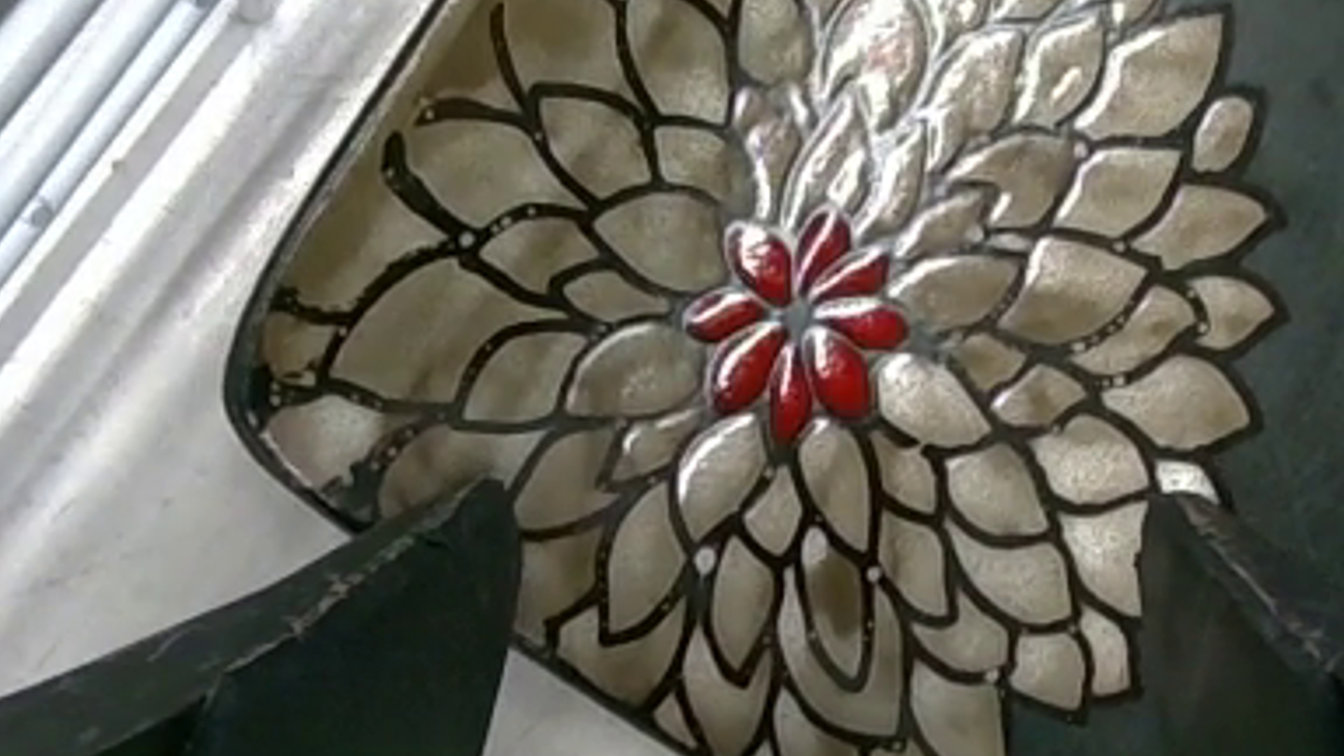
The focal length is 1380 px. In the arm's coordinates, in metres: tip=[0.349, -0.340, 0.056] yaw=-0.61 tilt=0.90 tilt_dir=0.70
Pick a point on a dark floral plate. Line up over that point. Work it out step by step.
Dark floral plate: at (1055, 75)
Where the gripper would land: (758, 489)
Gap right in the image ≈ 0.038 m
Gap up in the image ≈ 0.054 m
Image right, in the arm's axes = (cos(yaw), sin(yaw)) = (cos(-0.61), sin(-0.61)) = (0.820, -0.573)
Image up, in the arm's axes = (-sin(yaw), cos(yaw)) = (0.573, 0.820)
Move = gap right · image right + gap up · image up = 0.038 · (0.820, -0.573) + 0.054 · (0.573, 0.820) = (0.062, 0.023) m
Goal = tip + move = (0.349, -0.340) + (0.062, 0.023) = (0.411, -0.317) m
Length of the move = √(0.062² + 0.023²) = 0.066 m
Lined up to begin with (within 0.02 m)? 0.066 ≥ 0.02, so no
